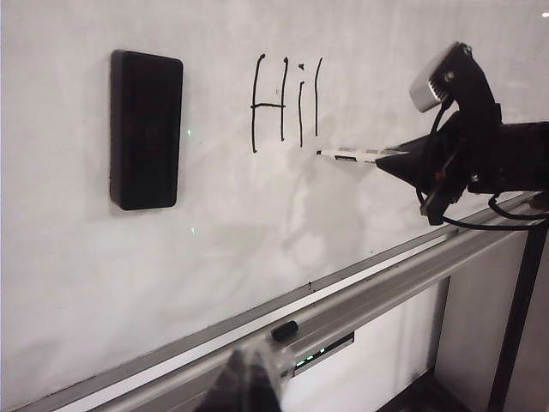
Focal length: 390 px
**Which is farther away in this picture, the surface at x=159, y=72 or the glossy white whiteboard @ x=215, y=223?**
glossy white whiteboard @ x=215, y=223

**Work out how far the dark upright post @ x=515, y=318 is from the camera's viewpoint. [cm] Digits only.**
117.2

**Estimate the true distance between the glossy white whiteboard @ x=215, y=223 and the dark upright post @ x=515, y=318. [cm] Digits only.**
112.7

**How far into the scene is the surface at x=430, y=286, counting from the camera, in cm? Digits only.**
63.3

